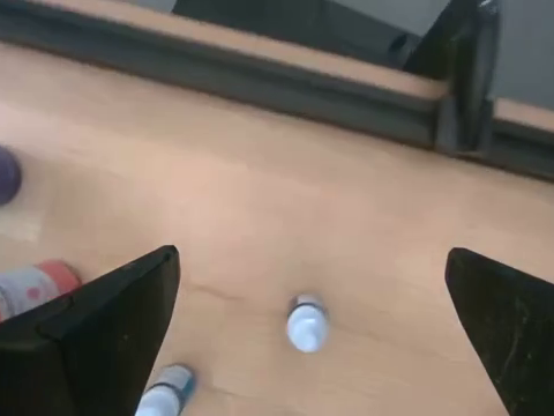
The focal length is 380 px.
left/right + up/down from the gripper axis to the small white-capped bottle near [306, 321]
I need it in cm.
Left: 0.1 cm / down: 3.9 cm
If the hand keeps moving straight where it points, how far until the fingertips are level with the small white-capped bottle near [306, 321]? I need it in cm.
Approx. 2.8 cm
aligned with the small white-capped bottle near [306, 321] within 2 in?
Yes
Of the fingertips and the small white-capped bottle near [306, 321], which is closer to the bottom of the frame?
The small white-capped bottle near [306, 321]
